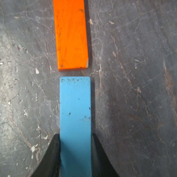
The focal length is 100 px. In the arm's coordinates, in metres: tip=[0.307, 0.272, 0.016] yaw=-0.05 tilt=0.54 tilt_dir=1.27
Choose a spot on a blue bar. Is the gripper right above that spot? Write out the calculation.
Blue bar: pixel (75, 104)
Where the gripper would land: (76, 142)
Gap right in the picture ≈ -0.003 m
Gap up in the picture ≈ 0.035 m
Picture right, in the arm's axes = (cos(yaw), sin(yaw)) = (cos(-0.05), sin(-0.05)) = (0.999, -0.050)
Picture up, in the arm's axes = (-sin(yaw), cos(yaw)) = (0.050, 0.999)
Move = gap right × picture right + gap up × picture up = -0.003 × (0.999, -0.050) + 0.035 × (0.050, 0.999) = (-0.001, 0.035) m
New position = tip + move = (0.307, 0.272) + (-0.001, 0.035) = (0.306, 0.307) m
Length of the move = √((-0.001)² + 0.035²) = 0.035 m
Lined up (within 0.02 m)? 0.035 ≥ 0.02, so no
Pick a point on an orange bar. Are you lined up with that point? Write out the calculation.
Orange bar: pixel (71, 35)
Where the gripper would land: (76, 142)
Gap right in the picture ≈ -0.007 m
Gap up in the picture ≈ 0.094 m
Picture right, in the arm's axes = (cos(yaw), sin(yaw)) = (cos(-0.05), sin(-0.05)) = (0.999, -0.050)
Picture up, in the arm's axes = (-sin(yaw), cos(yaw)) = (0.050, 0.999)
Move = gap right × picture right + gap up × picture up = -0.007 × (0.999, -0.050) + 0.094 × (0.050, 0.999) = (-0.002, 0.094) m
New position = tip + move = (0.307, 0.272) + (-0.002, 0.094) = (0.305, 0.366) m
Length of the move = √((-0.002)² + 0.094²) = 0.094 m
Lined up (within 0.02 m)? 0.094 ≥ 0.02, so no
